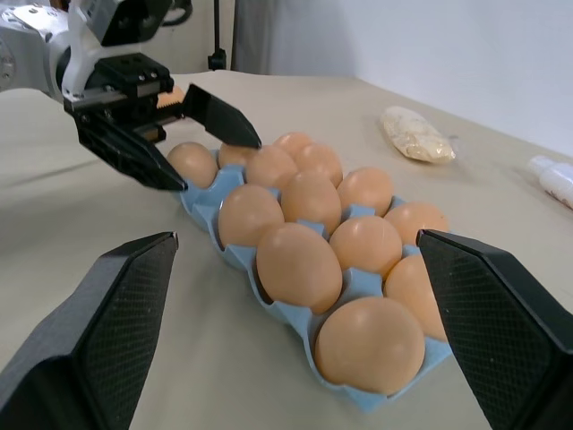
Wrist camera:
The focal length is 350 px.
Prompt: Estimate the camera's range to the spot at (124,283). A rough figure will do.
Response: It's 3 inches away.

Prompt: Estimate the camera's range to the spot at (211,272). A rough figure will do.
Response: It's 9 inches away.

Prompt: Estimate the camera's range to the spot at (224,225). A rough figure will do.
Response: It's 9 inches away.

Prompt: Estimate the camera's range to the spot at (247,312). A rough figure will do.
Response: It's 8 inches away.

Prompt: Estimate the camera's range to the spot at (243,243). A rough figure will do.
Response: It's 8 inches away.

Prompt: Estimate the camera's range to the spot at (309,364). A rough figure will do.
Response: It's 7 inches away.

